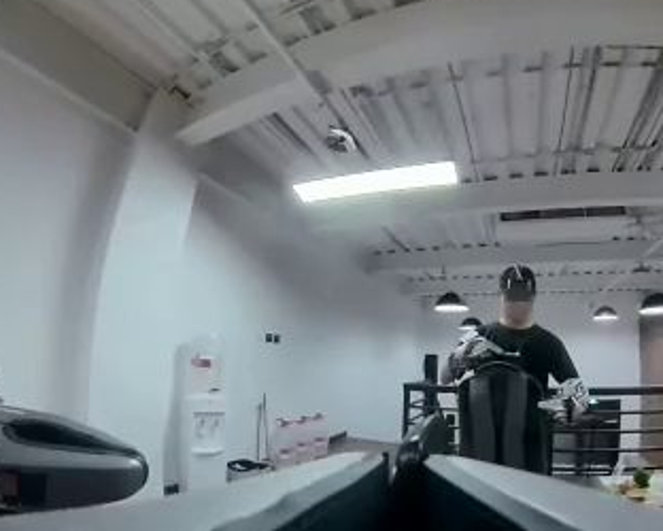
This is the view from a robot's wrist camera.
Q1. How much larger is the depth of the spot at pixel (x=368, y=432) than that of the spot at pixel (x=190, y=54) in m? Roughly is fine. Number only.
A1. 2.6

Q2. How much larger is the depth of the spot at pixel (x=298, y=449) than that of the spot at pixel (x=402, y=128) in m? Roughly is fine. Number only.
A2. 0.7

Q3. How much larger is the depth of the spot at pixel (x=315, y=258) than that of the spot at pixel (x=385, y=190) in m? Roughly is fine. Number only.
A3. 1.8

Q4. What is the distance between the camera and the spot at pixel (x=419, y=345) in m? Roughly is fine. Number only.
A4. 5.4

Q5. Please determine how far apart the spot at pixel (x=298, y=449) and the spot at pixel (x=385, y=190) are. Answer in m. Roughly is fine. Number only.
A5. 2.7

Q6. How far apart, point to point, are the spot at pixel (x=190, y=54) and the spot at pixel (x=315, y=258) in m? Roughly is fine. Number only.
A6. 2.5

